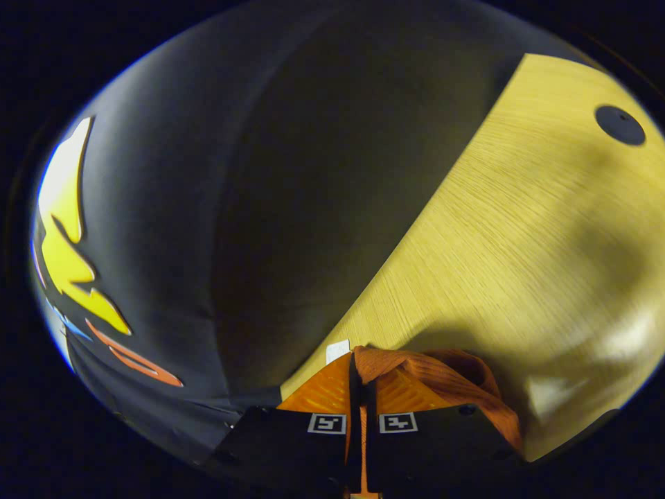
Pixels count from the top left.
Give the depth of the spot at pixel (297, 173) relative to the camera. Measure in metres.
The spot at pixel (297, 173) sits about 0.166 metres away.

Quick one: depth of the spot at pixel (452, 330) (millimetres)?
The spot at pixel (452, 330) sits about 155 millimetres away.

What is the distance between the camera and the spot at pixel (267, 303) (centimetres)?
25.9 centimetres, roughly.

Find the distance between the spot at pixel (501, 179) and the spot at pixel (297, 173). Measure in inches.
About 6.7 inches apart.

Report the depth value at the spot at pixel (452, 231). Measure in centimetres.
Estimated at 18.3 centimetres.

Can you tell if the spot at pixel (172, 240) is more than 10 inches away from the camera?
Nope

